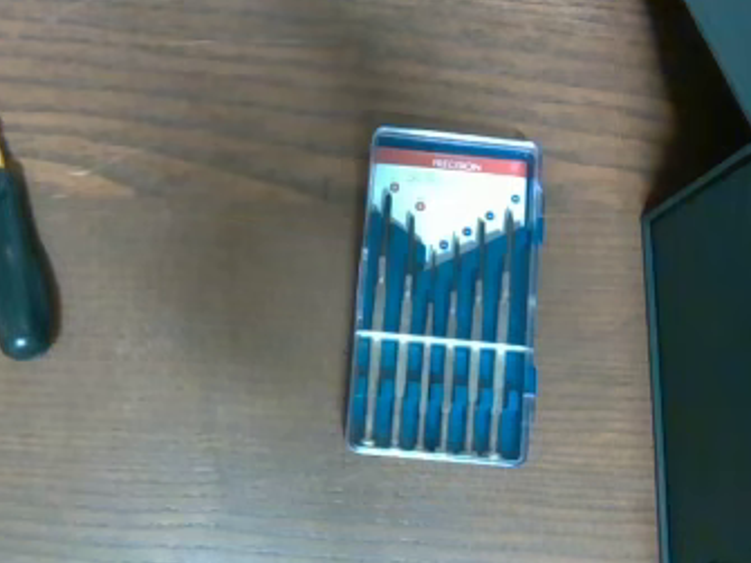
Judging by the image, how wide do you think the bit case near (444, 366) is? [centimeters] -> 7.2 cm
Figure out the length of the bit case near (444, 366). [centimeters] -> 13.4 cm
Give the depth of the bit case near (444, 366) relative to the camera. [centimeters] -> 28.7 cm
